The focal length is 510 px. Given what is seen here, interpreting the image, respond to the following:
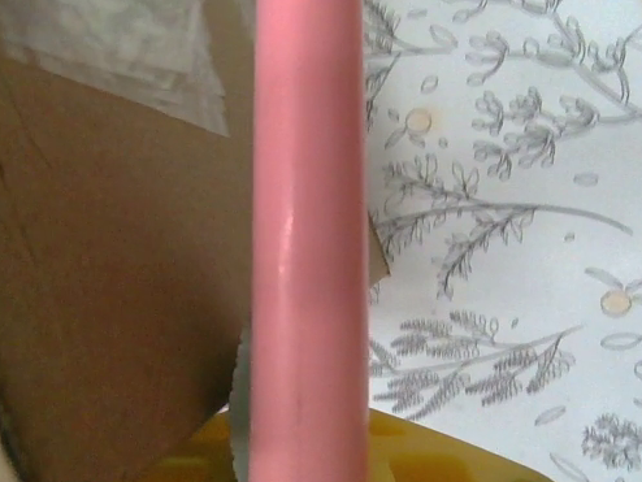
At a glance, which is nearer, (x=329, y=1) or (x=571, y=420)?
(x=329, y=1)

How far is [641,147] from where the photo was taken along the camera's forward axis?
167 millimetres

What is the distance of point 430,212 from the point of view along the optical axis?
18.7 centimetres

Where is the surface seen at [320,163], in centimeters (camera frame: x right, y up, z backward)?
(0.0, 0.8, -5.5)

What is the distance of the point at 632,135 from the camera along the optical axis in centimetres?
16.8

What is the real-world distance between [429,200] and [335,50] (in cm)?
13.6

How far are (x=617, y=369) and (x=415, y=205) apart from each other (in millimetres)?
86

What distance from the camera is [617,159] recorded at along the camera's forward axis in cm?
16.9

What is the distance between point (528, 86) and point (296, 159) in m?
0.148

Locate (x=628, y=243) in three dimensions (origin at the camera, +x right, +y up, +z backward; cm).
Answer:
(9.9, -0.1, -16.9)

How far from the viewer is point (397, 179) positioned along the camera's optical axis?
0.190 metres

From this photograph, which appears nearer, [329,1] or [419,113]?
[329,1]

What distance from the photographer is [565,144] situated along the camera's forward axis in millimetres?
173

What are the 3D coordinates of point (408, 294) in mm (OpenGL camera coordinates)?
(32, -20, -190)

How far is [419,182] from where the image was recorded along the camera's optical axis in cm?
18.8

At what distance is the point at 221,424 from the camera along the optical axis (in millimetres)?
82

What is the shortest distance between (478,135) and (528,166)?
0.78 inches

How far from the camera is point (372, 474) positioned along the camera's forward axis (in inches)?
2.69

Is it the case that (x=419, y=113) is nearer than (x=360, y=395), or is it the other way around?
(x=360, y=395)

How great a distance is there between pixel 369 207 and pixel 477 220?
0.039 meters
